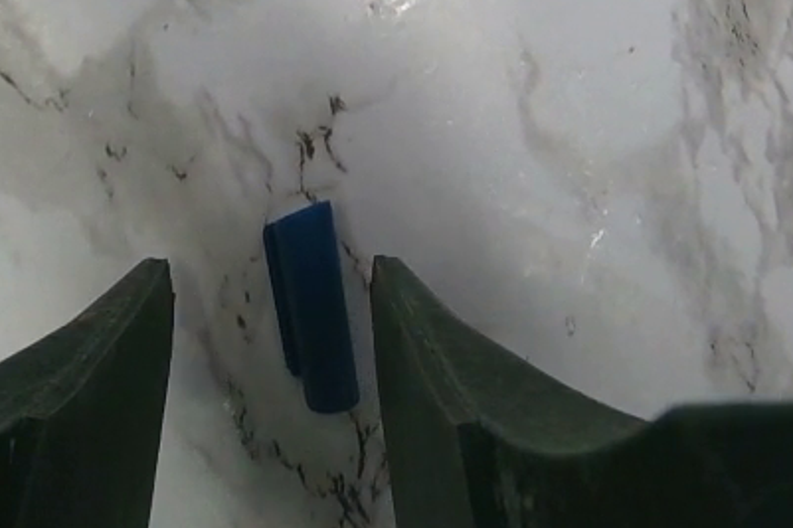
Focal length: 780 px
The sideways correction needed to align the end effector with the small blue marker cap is 0.6cm right.
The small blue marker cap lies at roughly 15.3cm from the camera.
